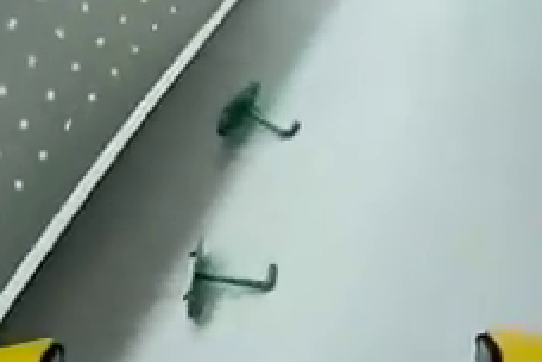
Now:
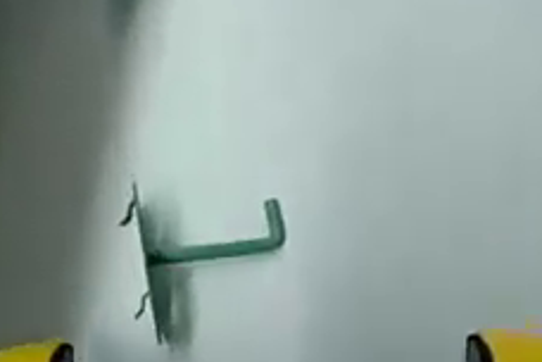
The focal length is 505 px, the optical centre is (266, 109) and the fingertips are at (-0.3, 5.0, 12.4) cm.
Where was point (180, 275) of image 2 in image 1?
[212, 292]
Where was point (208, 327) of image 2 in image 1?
[224, 333]
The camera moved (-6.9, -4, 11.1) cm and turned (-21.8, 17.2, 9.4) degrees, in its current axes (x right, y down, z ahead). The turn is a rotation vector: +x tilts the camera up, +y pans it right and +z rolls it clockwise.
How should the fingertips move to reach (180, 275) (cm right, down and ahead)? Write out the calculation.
Match in image 1: (212, 292)
Lens distortion: small
Corrected for the turn = (212, 292) rotated by (21.8, -17.2, -9.4) degrees = (73, 116)
Shift in y = 116 - 275 = -159 px
Pixels from centre = 116 - 109 = 7 px
Depth = (focal length * move down - pixels from centre * move ahead) / shift = (505 * (-4) - 7 * 11.1) / (-159) = (-2020 - 77.7) / (-159) = -2097.7 / (-159) = 13.2 cm
Right of the camera: about -2.4 cm
Down from the camera: about 4.6 cm
Offset = (right, down, depth) - fingertips = (-2.4, 4.6, 13.2) - (-0.3, 5.0, 12.4) = (-2.1, -0.4, 0.8) cm
Would the fingertips close on that exact spot? maybe
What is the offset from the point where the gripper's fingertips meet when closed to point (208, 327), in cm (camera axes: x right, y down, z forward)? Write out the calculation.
Match in image 1: (224, 333)
Lens distortion: significant, but it mostly cancels in the depth
Corrected for the turn = (224, 333) rotated by (21.8, -17.2, -9.4) degrees = (95, 150)
Shift in y = 150 - 327 = -177 px
Pixels from centre = 150 - 109 = 41 px
Depth = (focal length * move down - pixels from centre * move ahead) / shift = (505 * (-4) - 41 * 11.1) / (-177) = (-2020 - 455.1) / (-177) = -2475.1 / (-177) = 14.0 cm
Right of the camera: about -1.7 cm
Down from the camera: about 6.5 cm
Offset = (right, down, depth) - fingertips = (-1.7, 6.5, 14.0) - (-0.3, 5.0, 12.4) = (-1.4, 1.5, 1.6) cm
Would the fingertips close on that exact spot? no
